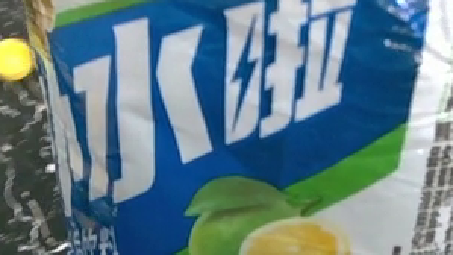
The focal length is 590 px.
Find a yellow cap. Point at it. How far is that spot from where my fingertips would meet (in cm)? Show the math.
Where the fingertips would meet: at (259, 231), depth ≈ 14.9 cm
Yellow cap: at (11, 61), depth ≈ 44.3 cm
Forward = object depth - fingertip depth = 44.3 - 14.9 = 29.4 cm
Right of the fingertips ≈ -19.1 cm
Down from the fingertips ≈ -8.9 cm
Straight-line distance = sqrt(forward^2 + right^2 + down^2) = sqrt(29.4^2 + (-19.1)^2 + (-8.9)^2) = 36.2 cm
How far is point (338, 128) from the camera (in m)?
0.062
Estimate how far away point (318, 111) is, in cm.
6.1
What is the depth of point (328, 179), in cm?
6.4
